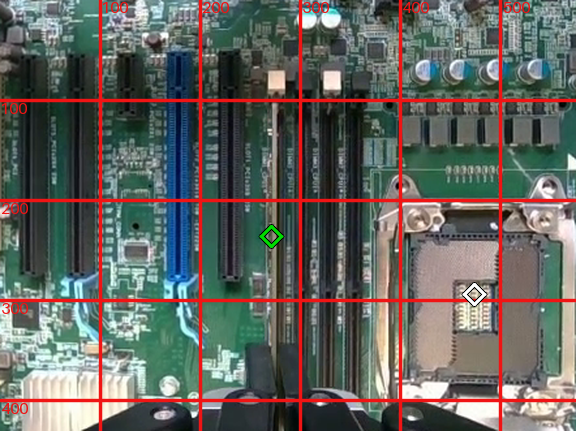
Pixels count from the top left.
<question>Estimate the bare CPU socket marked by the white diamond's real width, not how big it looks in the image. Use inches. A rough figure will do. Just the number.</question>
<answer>2</answer>
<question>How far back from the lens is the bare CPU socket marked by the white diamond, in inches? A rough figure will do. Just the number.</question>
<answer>8</answer>
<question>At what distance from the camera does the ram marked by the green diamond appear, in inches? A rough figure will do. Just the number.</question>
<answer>8</answer>
